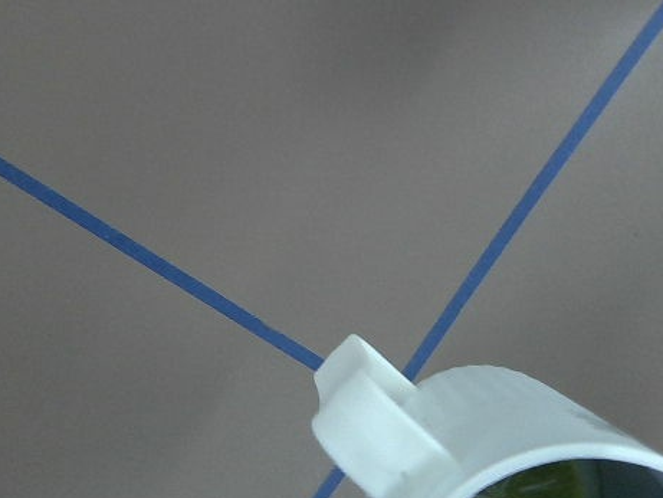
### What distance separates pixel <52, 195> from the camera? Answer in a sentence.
Pixel <52, 195> has a depth from the camera of 411 mm.

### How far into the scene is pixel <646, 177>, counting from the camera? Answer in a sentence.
The distance from the camera to pixel <646, 177> is 427 mm.

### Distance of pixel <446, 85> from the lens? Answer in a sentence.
Judging by eye, pixel <446, 85> is 410 mm from the camera.

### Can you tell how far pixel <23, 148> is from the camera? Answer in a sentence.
Along the camera's viewing axis, pixel <23, 148> is 405 mm out.

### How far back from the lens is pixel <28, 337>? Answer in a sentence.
Relative to the camera, pixel <28, 337> sits at a depth of 427 mm.

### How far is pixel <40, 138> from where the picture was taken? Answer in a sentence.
The scene depth at pixel <40, 138> is 404 mm.

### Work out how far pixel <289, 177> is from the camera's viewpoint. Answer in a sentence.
The z-distance from the camera to pixel <289, 177> is 416 mm.

